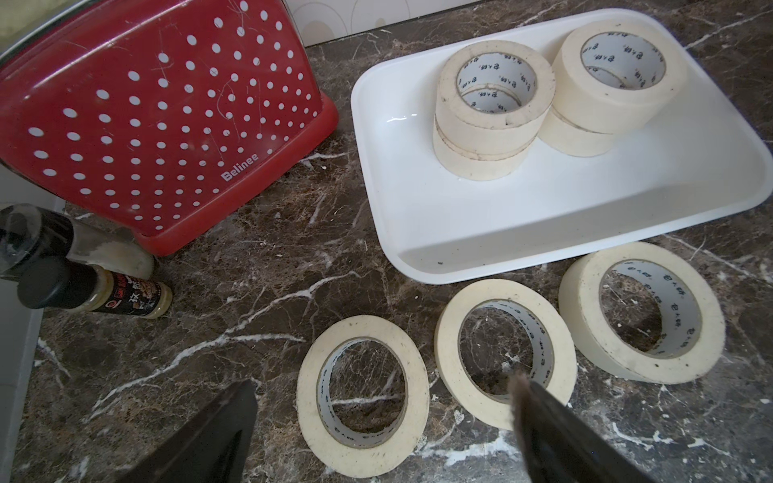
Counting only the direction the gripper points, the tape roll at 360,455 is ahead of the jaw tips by 0.06m.
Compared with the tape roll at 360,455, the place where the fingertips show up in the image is higher.
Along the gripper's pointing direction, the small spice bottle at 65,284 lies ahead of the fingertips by 0.12m.
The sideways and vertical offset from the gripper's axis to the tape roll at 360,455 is 0.02m left and 0.15m down.
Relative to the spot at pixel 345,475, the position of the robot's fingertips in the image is higher.
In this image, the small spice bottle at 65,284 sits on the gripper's left.
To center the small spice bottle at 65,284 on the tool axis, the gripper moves 0.25m left and 0.04m down.
